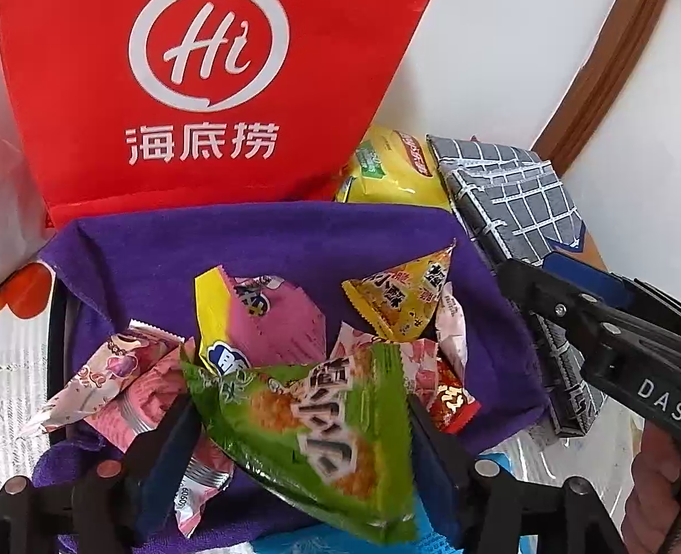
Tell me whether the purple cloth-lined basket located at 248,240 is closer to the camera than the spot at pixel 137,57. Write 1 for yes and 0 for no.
0
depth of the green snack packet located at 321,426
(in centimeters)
Roughly 9.4 centimeters from the viewpoint.
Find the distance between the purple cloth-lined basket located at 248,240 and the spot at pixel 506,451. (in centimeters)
Roughly 26.7 centimeters in a straight line.
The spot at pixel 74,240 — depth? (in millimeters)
About 177 millimeters from the camera.
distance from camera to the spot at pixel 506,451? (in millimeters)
About 235 millimeters from the camera.
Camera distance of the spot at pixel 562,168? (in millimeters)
521 millimeters, roughly.
